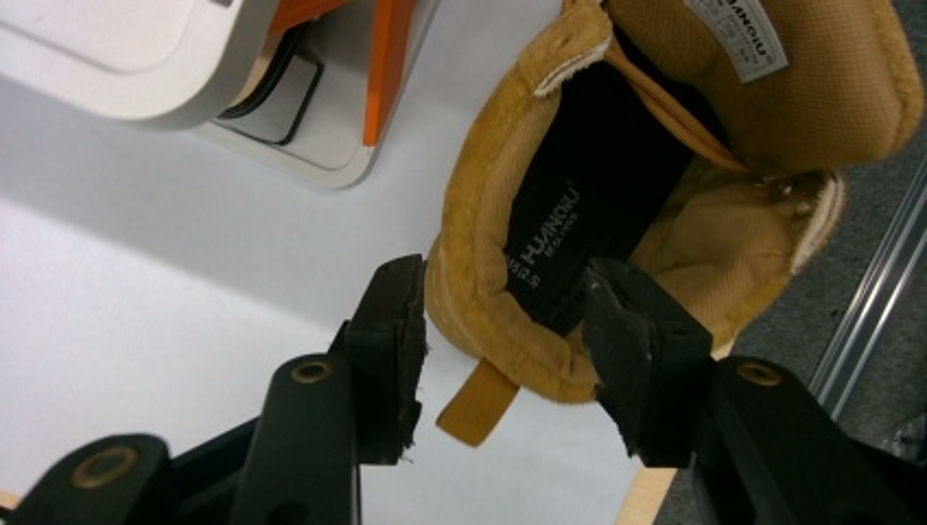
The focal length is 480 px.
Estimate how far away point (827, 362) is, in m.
0.918
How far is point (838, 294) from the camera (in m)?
0.906
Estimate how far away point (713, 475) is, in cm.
6.7
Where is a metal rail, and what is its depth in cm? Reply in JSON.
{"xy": [875, 296], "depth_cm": 90.9}
